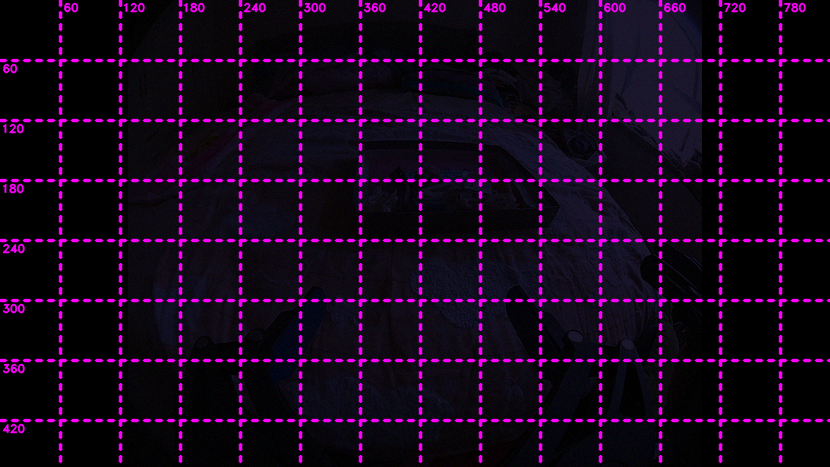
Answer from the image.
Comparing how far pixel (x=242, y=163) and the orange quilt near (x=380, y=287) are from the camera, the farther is pixel (x=242, y=163).
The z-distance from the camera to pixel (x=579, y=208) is 36.5 cm.
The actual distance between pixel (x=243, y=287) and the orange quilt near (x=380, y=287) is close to 16.8 cm.
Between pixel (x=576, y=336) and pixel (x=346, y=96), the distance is 127.0 cm.
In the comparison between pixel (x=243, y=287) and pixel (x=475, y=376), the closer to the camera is pixel (x=475, y=376).
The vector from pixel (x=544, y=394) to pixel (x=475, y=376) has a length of 9.2 cm.
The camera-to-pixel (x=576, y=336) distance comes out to 6.1 cm.
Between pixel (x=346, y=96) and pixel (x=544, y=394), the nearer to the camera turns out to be pixel (x=544, y=394).
